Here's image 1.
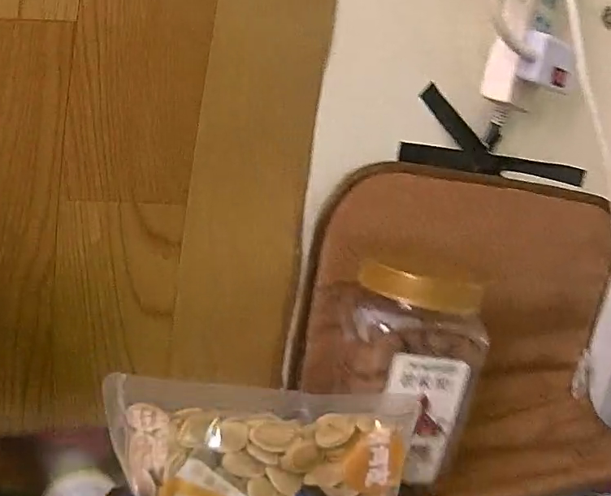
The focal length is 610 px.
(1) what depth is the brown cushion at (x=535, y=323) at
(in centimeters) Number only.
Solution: 57
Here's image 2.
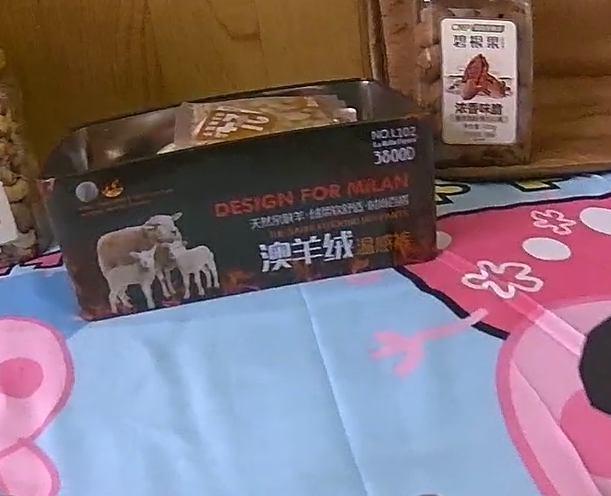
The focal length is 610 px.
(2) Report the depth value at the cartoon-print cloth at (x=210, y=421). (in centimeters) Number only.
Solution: 24
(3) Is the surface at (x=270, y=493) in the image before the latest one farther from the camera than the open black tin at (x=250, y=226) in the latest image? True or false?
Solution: false
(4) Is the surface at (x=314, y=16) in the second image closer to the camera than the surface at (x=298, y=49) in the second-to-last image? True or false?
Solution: false
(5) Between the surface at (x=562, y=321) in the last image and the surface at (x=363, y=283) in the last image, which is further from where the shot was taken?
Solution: surface at (x=363, y=283) in the last image
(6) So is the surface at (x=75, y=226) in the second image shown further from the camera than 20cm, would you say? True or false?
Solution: true
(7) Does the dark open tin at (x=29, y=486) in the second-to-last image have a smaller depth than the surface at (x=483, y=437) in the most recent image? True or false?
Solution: false
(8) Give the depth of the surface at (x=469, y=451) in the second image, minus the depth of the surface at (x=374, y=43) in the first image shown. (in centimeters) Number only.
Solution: -23
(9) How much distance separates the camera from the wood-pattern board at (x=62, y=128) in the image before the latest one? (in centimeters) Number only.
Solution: 36
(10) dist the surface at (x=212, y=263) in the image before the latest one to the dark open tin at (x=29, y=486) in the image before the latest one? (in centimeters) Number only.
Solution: 21
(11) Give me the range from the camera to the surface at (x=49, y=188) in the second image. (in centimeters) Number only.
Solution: 28
